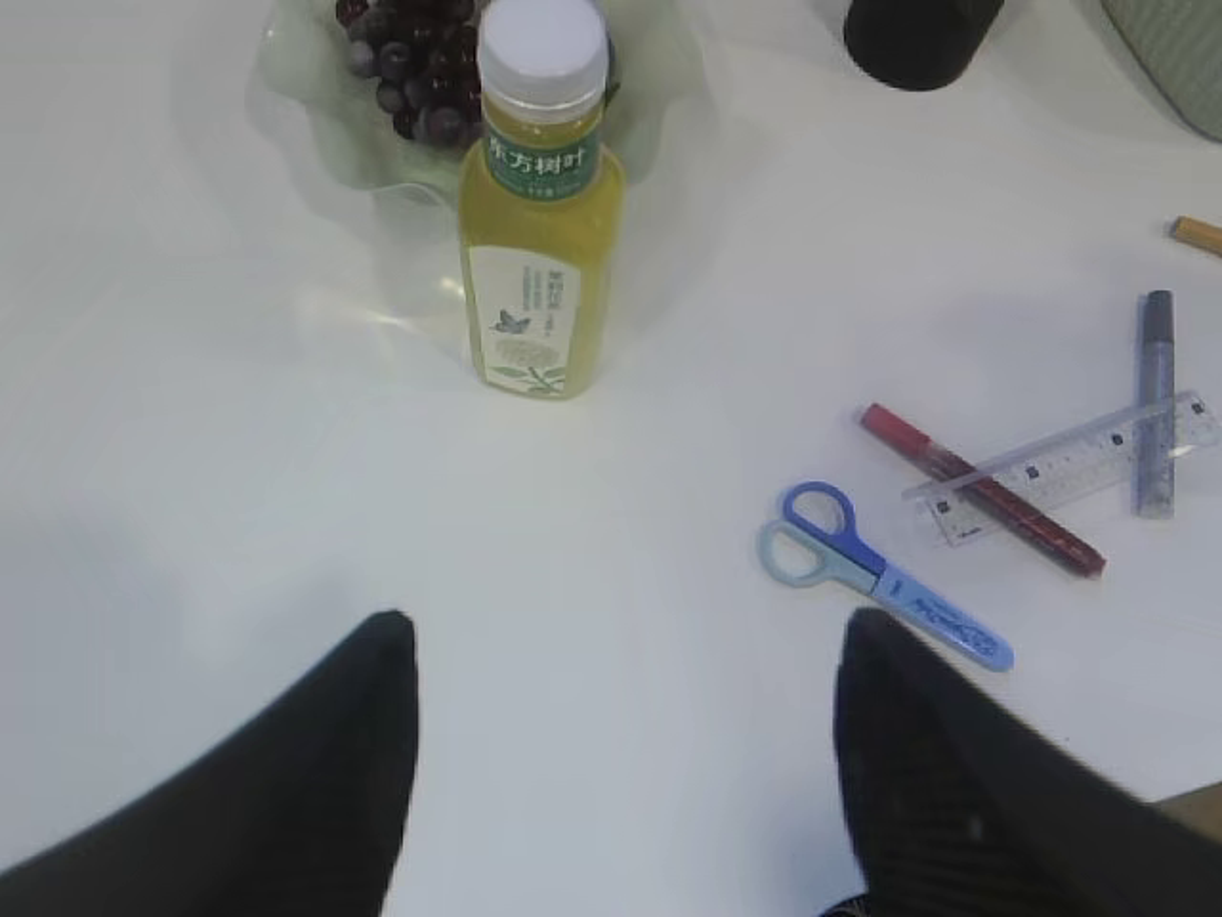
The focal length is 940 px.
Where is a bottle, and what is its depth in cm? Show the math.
Location: (541, 191)
Edge pixels: (459, 199), (621, 199)
Span in pixels = 621 − 459 = 162 px
True span ≈ 6.0 cm
Depth = focal length × true span ÷ span in pixels = 940 × 6.0 ÷ 162 = 34.8 cm
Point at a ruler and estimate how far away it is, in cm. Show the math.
Location: (1083, 459)
Edge pixels: (1053, 437), (1076, 497)
Span in pixels = √((1076 − 1053)² + (497 − 437)²) = 64 px
True span ≈ 3.2 cm
Depth = focal length × true span ÷ span in pixels = 940 × 3.2 ÷ 64 = 47.0 cm
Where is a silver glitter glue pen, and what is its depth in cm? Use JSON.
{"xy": [1156, 373], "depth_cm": 48.5}
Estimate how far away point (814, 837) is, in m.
0.39
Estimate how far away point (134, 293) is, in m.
0.47
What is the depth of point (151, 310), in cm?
46.4
